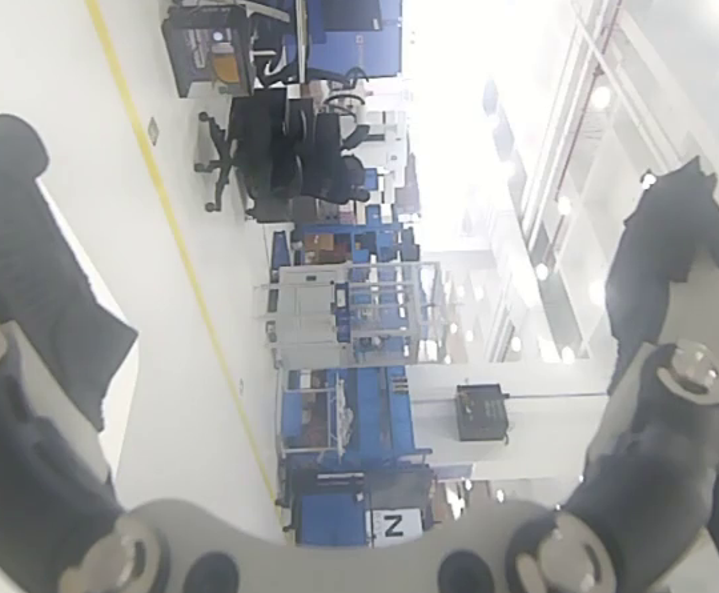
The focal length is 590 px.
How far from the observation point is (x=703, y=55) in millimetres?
5488

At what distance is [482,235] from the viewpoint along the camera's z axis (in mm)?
8238

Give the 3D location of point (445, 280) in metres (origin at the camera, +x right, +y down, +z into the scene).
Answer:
(1.170, -0.328, 8.218)

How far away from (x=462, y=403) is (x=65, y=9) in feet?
20.66

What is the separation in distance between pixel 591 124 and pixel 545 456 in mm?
4073

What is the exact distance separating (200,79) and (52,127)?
1421 mm

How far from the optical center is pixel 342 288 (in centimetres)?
654.1

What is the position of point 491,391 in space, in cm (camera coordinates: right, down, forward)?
(156.1, 97.7, 744.6)

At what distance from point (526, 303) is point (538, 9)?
12.820ft

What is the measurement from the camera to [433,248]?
26.642ft

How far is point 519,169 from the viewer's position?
8150 millimetres

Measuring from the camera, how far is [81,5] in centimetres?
204.3

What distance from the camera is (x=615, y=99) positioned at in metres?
6.80

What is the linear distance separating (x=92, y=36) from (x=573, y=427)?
7019mm

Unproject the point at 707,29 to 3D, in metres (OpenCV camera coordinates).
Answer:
(3.398, -2.612, 5.347)

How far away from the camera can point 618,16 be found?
21.091 ft

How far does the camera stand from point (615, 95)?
22.233 feet

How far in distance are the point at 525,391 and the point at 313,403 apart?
267.0 centimetres
